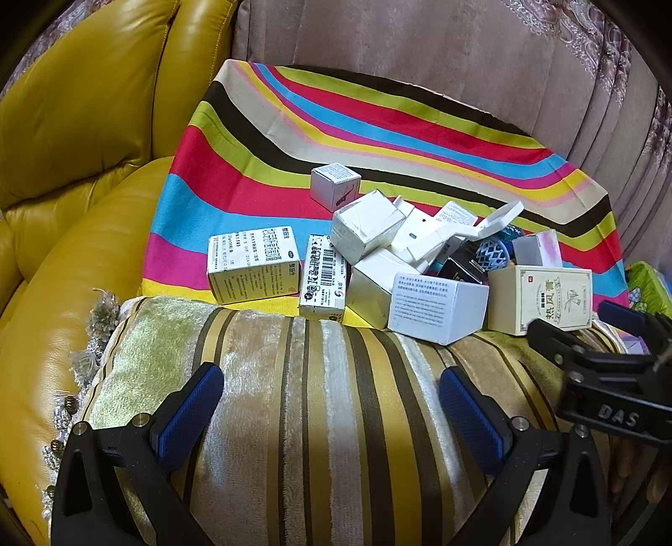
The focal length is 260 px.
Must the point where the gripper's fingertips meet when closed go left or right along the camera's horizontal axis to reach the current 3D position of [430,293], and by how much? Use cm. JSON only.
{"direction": "right", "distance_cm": 5.4}

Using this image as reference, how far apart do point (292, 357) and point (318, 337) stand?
0.02m

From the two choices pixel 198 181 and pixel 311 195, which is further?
pixel 311 195

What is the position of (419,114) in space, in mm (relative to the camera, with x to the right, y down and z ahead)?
(216, -428, 508)

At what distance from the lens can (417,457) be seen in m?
0.08

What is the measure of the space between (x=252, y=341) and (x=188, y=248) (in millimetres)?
149

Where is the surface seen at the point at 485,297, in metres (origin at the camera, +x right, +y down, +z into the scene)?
(0.112, 0.007, 0.165)

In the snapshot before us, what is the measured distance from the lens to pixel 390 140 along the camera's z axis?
490 mm

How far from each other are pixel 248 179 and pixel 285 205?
66 millimetres

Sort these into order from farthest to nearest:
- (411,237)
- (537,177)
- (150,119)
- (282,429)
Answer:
(537,177)
(150,119)
(411,237)
(282,429)

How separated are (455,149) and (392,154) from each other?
24.4 centimetres

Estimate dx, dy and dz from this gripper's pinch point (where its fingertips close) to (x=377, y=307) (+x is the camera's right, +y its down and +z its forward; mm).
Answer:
(33, -21, 52)

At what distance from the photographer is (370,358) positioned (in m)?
0.12

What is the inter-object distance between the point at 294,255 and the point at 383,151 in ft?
1.23

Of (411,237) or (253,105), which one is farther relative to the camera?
(253,105)

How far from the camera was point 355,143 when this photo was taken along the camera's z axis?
0.45 metres

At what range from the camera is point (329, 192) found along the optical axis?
26.7 cm

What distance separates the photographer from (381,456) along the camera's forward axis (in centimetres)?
7.7

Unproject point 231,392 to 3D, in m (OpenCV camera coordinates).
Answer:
(-0.041, 0.043, 0.095)

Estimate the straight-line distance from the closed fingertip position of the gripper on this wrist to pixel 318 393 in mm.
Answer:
34

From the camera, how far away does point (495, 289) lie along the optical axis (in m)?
0.17

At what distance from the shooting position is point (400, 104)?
1.626 ft

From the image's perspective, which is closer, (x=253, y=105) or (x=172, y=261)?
(x=172, y=261)

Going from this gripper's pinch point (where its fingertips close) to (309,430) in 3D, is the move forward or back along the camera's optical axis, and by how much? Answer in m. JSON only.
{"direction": "back", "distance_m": 0.046}

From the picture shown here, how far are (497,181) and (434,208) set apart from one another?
0.32 meters

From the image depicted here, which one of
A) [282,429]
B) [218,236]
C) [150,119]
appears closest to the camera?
[282,429]

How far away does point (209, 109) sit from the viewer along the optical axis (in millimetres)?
229
